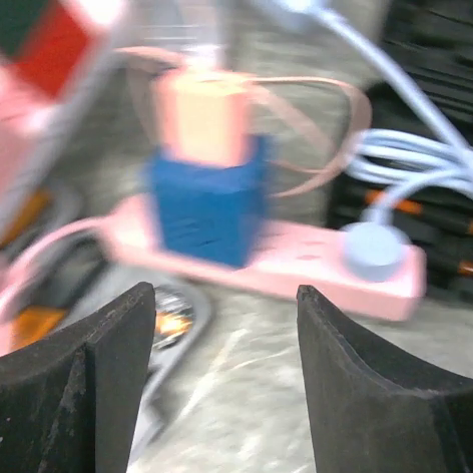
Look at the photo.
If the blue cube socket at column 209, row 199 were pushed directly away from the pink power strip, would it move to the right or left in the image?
left

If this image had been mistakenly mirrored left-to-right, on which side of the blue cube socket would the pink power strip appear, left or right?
left

